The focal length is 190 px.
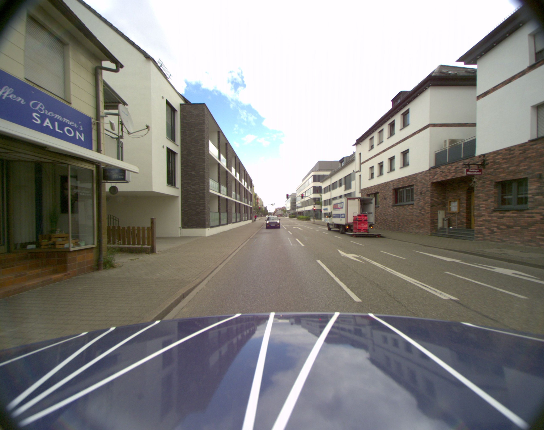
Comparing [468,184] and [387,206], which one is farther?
[387,206]

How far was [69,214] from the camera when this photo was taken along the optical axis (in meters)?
4.99

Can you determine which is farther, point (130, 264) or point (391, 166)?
point (391, 166)

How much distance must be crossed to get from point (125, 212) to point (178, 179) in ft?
14.2

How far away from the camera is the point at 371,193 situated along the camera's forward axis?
64.0ft

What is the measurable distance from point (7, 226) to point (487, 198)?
1663 centimetres

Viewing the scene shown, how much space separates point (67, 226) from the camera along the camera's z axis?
5.03 meters

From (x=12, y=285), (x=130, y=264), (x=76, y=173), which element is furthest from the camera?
(x=130, y=264)

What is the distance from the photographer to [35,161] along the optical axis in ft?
12.3

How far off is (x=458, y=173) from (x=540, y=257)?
5.38 metres

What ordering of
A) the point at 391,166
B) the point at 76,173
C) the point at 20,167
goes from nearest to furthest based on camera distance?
the point at 20,167, the point at 76,173, the point at 391,166

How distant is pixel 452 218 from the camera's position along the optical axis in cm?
1169

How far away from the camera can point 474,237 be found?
9908 millimetres

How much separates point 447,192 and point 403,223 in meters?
3.50

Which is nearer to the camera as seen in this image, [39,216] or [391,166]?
[39,216]

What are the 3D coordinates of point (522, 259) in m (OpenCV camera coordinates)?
(8.49, 1.45, 6.51)

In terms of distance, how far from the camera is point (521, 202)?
8870 millimetres

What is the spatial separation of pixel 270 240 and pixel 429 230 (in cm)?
1033

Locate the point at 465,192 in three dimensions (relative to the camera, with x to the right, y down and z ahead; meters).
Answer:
(11.14, -1.42, 11.06)

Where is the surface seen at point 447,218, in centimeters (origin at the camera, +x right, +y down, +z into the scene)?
(1115, 11, 1222)

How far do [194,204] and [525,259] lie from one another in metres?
15.8

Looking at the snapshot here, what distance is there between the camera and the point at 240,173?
1082 inches

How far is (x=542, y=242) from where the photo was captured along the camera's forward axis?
23.7 ft
